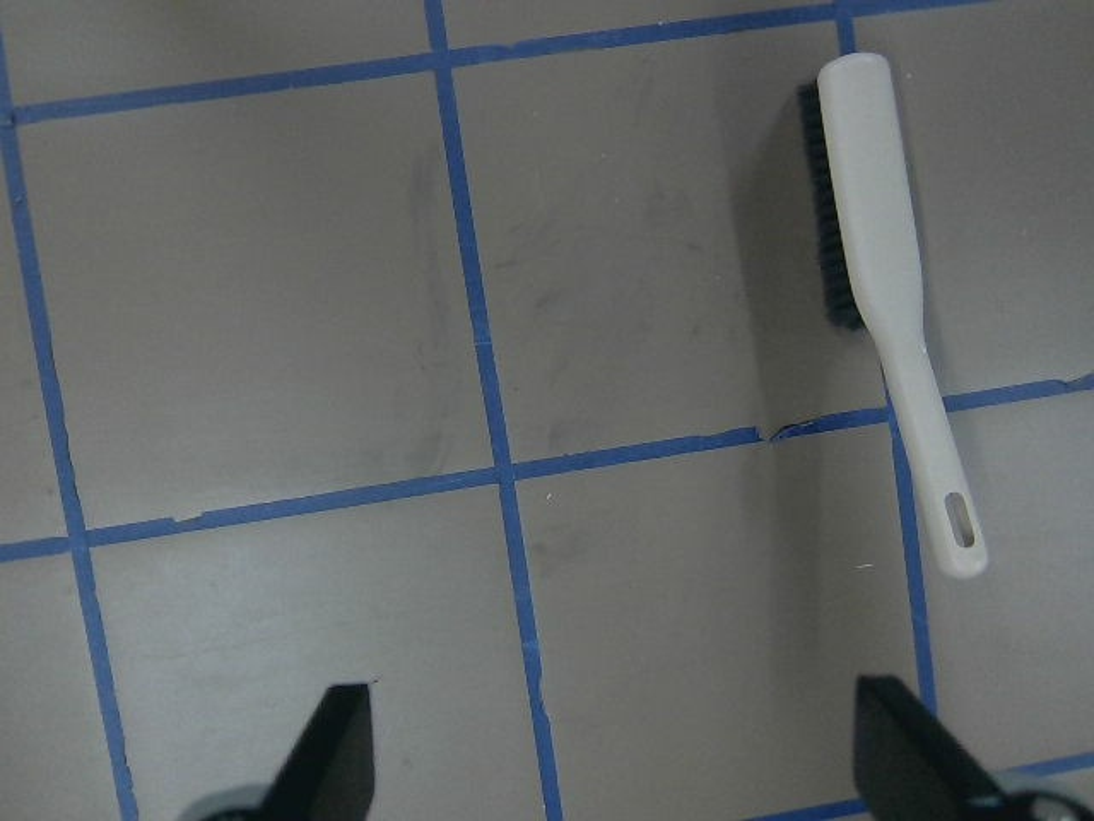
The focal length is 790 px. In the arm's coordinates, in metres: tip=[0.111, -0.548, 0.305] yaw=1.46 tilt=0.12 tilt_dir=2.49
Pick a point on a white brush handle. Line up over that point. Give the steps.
White brush handle: at (872, 192)
Spot straight below the gripper: (543, 512)
Offset right in the picture ~ 0.177 m
Offset up in the picture ~ 0.174 m
Picture right, in the arm's axes = (cos(yaw), sin(yaw)) = (cos(1.46), sin(1.46)) = (0.111, 0.994)
Picture up, in the arm's axes = (-sin(yaw), cos(yaw)) = (-0.994, 0.111)
Move = offset right * picture right + offset up * picture up = 0.177 * (0.111, 0.994) + 0.174 * (-0.994, 0.111) = (-0.153, 0.195) m
Target = tip + move = (0.111, -0.548) + (-0.153, 0.195) = (-0.042, -0.353) m
Distance to move = sqrt((-0.153)**2 + 0.195**2) = 0.248 m
Lined up before the move (within 0.02 m)? 0.248 >= 0.02, so no
